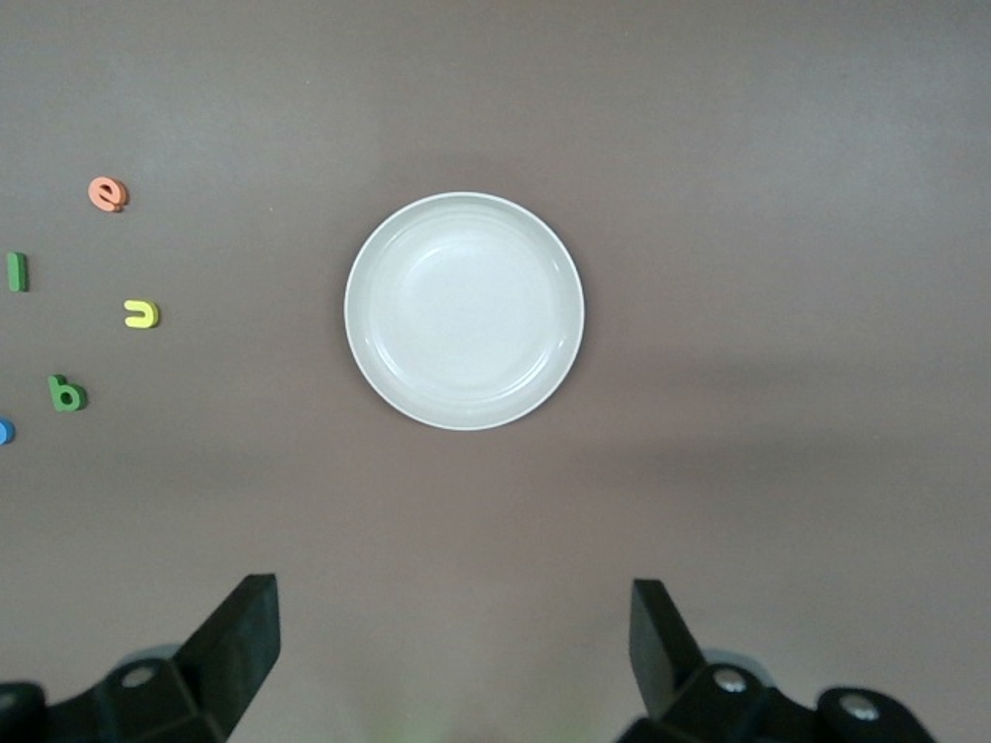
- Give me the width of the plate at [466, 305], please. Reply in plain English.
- I'd put it at 19.6 centimeters.
